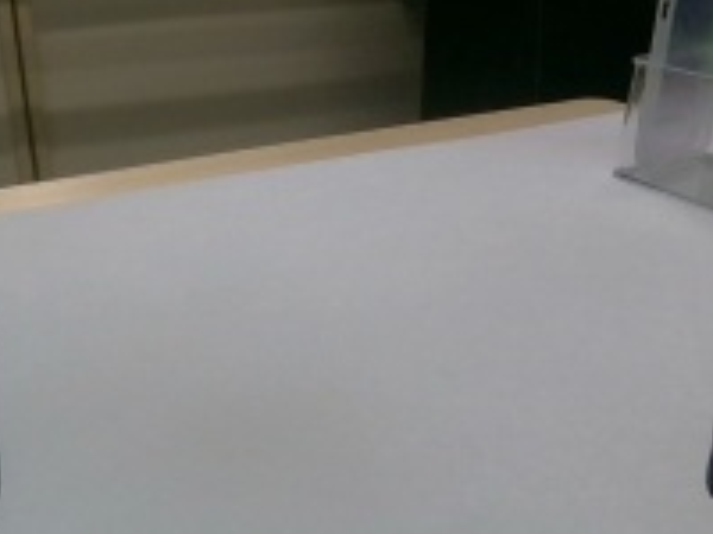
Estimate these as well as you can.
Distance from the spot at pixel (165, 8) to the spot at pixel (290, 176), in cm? 118.4 cm
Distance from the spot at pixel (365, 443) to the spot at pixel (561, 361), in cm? 9.6 cm
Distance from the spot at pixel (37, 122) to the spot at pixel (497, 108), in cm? 89.7 cm
